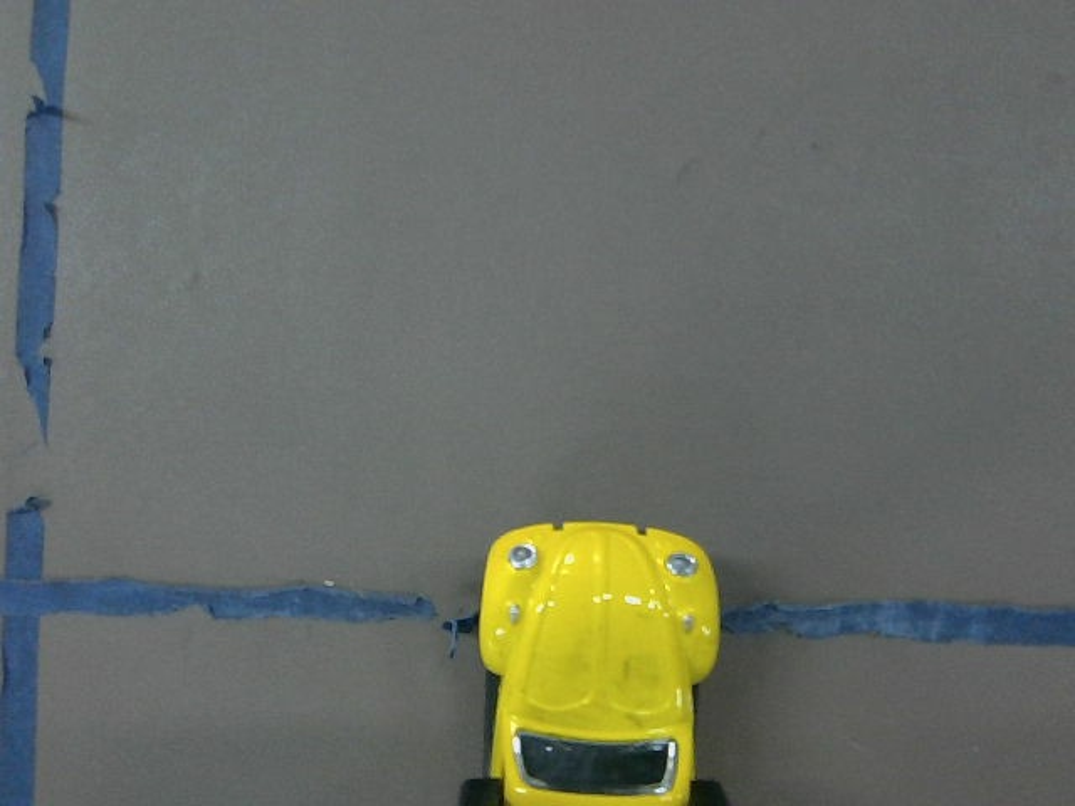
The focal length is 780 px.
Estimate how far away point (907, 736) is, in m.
0.181
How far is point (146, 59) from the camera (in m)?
0.203
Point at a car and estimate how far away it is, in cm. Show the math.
Position in the image: (598, 622)
Edge pixels: (484, 664), (714, 664)
Size in the image = 714 - 484 = 230 px
Real size: about 4.4 cm
Depth = focal length * real size / size in the image = 780 * 4.4 / 230 = 14.9 cm
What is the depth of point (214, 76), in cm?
20.2
